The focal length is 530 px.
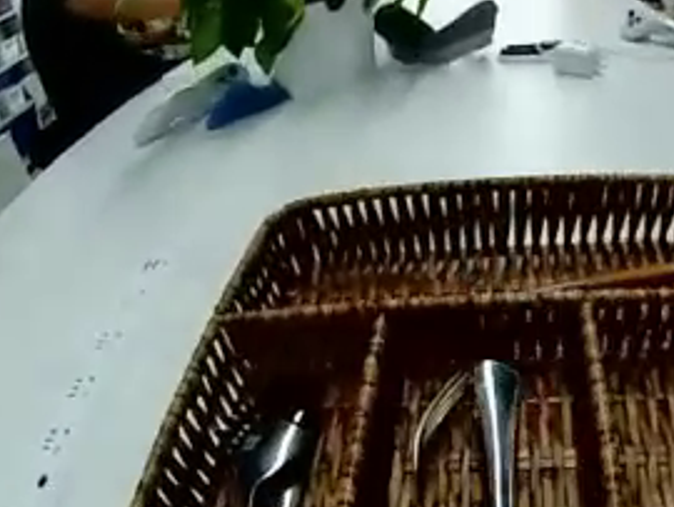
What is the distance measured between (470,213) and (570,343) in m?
0.11

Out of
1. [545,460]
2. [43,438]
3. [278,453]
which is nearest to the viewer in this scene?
[545,460]

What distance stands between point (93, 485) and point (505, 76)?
0.58 meters

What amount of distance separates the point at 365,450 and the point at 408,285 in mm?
136

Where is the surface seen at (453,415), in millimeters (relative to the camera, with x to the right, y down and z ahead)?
(48, 68, 210)

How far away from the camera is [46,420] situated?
0.31m

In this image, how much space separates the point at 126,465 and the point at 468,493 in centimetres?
18.2

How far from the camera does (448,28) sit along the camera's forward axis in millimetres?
634

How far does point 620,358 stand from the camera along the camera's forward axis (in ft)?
0.66

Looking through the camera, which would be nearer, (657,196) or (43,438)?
(657,196)

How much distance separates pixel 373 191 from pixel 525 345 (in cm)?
13.0

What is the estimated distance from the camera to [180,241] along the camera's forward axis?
0.44 metres

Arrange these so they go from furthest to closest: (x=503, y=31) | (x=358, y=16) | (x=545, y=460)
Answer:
(x=503, y=31), (x=358, y=16), (x=545, y=460)

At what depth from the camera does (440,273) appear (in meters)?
0.29

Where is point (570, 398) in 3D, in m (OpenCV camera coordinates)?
(0.097, 0.059, 0.197)

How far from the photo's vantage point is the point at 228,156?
58.1 centimetres

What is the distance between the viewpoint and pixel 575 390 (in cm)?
19.7

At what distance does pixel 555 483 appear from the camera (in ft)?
0.56

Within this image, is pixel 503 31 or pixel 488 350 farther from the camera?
pixel 503 31

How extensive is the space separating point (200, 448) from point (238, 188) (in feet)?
1.03

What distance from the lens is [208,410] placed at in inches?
8.82

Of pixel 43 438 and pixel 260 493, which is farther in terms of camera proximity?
pixel 43 438

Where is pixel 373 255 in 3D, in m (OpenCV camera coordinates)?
(0.022, 0.002, 0.317)
